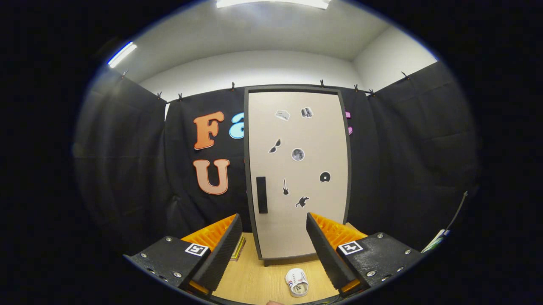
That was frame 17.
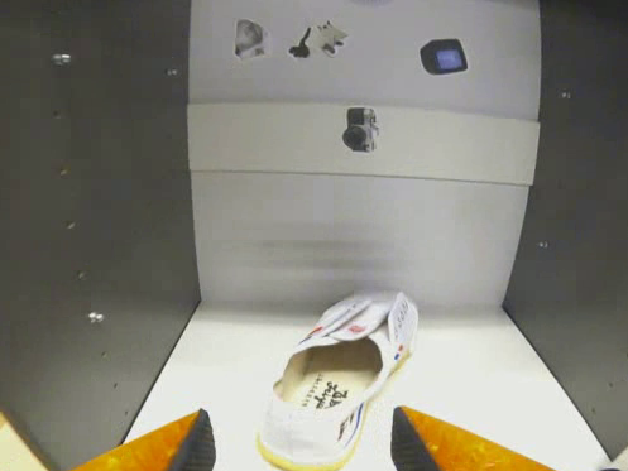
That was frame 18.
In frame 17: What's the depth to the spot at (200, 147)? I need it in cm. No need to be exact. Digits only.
91
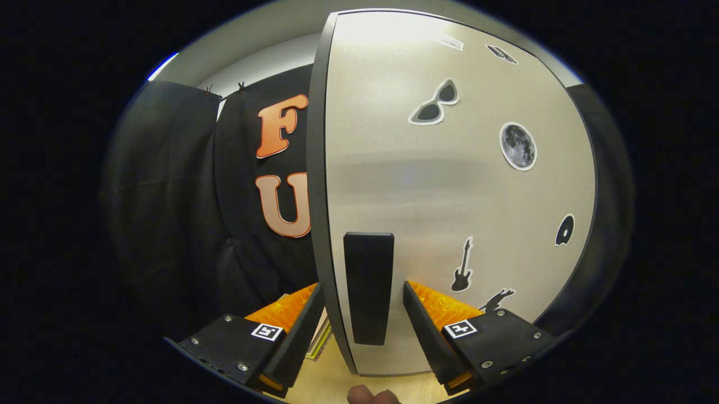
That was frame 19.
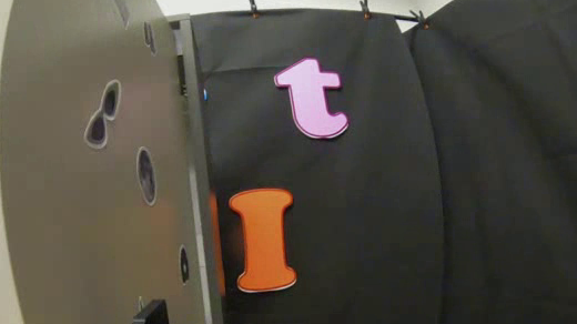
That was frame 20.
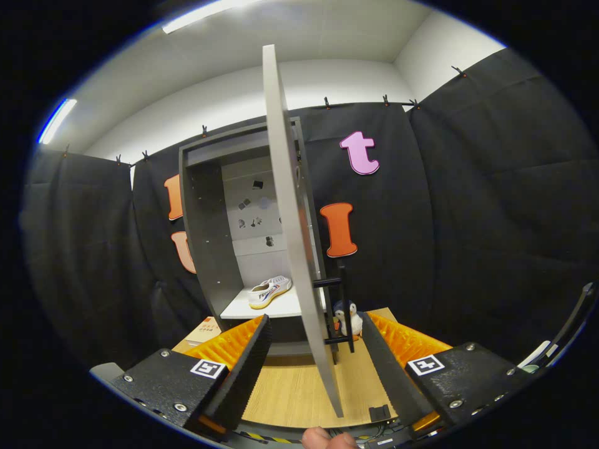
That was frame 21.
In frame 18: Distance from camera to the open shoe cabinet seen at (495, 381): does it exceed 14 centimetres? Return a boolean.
True
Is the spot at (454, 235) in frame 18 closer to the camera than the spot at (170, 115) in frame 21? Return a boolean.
True
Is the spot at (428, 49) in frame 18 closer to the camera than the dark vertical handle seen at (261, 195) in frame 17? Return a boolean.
True
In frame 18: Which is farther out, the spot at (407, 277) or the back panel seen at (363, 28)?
spot at (407, 277)
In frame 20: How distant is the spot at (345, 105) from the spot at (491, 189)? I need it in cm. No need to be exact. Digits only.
44
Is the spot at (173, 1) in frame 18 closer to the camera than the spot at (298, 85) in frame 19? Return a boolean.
True
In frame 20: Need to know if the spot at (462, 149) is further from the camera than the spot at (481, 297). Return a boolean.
True
